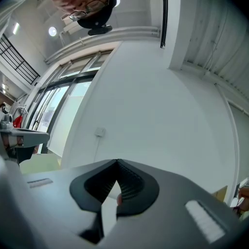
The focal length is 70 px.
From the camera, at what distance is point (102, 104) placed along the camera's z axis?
784 millimetres

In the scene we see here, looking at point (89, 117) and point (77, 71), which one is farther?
point (77, 71)

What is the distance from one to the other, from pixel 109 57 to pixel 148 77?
1082 mm

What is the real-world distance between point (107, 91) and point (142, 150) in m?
0.776

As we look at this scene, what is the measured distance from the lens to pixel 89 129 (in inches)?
27.30

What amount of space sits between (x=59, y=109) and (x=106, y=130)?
1443mm

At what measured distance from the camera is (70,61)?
2487 millimetres

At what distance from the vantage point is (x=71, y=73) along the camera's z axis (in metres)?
1.841

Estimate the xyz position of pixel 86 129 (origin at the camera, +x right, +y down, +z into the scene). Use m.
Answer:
(-0.385, 0.054, 0.694)

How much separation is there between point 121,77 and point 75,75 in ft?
5.538

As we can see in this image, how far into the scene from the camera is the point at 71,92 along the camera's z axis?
1462 millimetres

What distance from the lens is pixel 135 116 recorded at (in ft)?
2.279

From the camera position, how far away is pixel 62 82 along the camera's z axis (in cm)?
160.7

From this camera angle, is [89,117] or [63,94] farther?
[63,94]

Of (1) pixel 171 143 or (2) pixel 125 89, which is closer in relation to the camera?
(1) pixel 171 143

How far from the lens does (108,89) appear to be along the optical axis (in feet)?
2.800

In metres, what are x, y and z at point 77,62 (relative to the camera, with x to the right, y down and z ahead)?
(-2.042, -2.753, 2.262)

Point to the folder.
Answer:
(40, 166)
